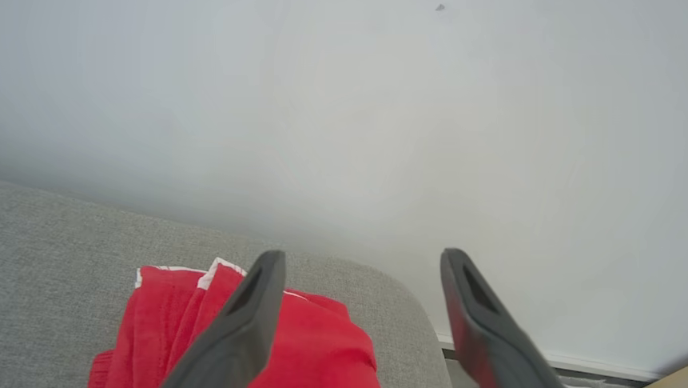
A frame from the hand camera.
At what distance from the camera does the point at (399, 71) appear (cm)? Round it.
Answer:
38 cm
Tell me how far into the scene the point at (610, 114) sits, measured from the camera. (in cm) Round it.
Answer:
43 cm
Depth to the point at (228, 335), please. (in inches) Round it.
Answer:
3 in
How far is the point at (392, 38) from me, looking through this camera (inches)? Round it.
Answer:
14 in
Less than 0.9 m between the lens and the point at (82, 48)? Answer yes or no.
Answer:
yes
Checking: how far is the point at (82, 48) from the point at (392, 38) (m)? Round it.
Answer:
0.28 m
